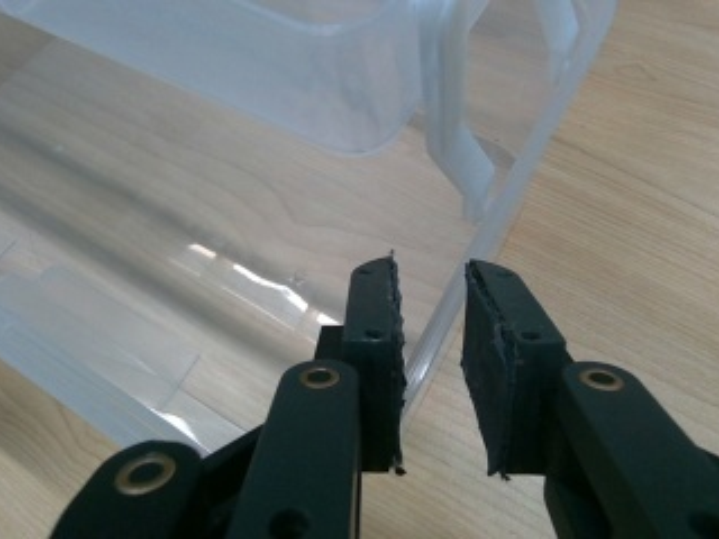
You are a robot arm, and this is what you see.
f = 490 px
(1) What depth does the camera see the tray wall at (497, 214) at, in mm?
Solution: Approximately 224 mm.
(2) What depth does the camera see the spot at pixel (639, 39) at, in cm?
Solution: It's 26.0 cm away.
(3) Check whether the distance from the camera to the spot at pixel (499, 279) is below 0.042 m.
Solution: No
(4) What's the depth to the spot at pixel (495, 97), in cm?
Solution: Roughly 25.5 cm from the viewpoint.
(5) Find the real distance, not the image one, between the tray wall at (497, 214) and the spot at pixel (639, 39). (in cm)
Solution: It's about 14.2 cm.
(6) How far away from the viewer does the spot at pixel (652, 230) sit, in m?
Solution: Close to 0.212 m.
